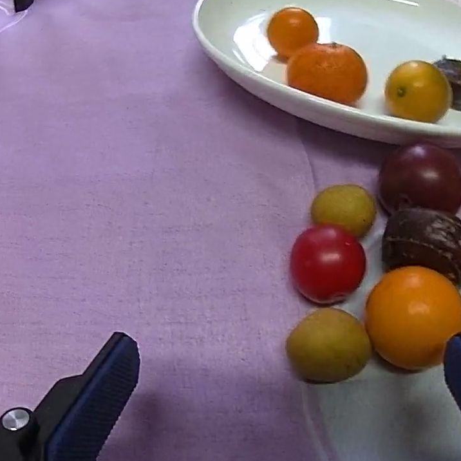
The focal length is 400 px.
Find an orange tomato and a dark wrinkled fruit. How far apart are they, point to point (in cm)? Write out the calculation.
Orange tomato: at (416, 310), depth ~ 12.5 cm
Dark wrinkled fruit: at (433, 240), depth ~ 13.8 cm
Offset across the image ~ 2.5 cm
Depth offset = 13.8 - 12.5 = 1.3 cm
Total distance = sqrt(offset across the image**2 + depth offset**2) = sqrt(2.5**2 + 1.3**2) = 2.8 cm
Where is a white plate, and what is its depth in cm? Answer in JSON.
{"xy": [394, 22], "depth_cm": 30.8}
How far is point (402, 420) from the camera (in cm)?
13.2
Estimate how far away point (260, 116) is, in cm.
21.8
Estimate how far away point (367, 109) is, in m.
0.224
